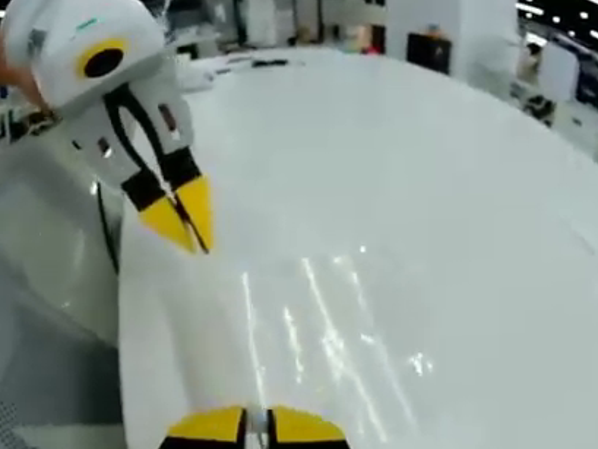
I want to know how far the bag at (288, 322) is from the camera. Report lengths in meters.
Answer:
Around 0.227 m.
Distance of the spot at (505, 376) from the lens? Report lengths in meters.
Answer:
0.183 m.
The spot at (296, 22) and the spot at (277, 81): which one is nearer to the camera?
Answer:
the spot at (277, 81)
what's the real distance the spot at (258, 46) to the bag at (288, 322)
Report lengths in meters.
Answer:
Close to 5.234 m.
What's the spatial distance between the spot at (395, 100) and the spot at (296, 22)? Report lengths in meters.
Answer:
I get 4.682 m.
What depth does the camera see the spot at (389, 277) at? Report lengths in meters.
Answer:
I'd say 0.263 m.
I'm trying to figure out if the spot at (395, 100) or the spot at (258, 46) is closer to the camera. Which?
Answer:
Pretty sure it's the spot at (395, 100).
How far off is the spot at (195, 280) from whoever took this picture? Report lengths in meters.
Answer:
Estimated at 0.257 m.
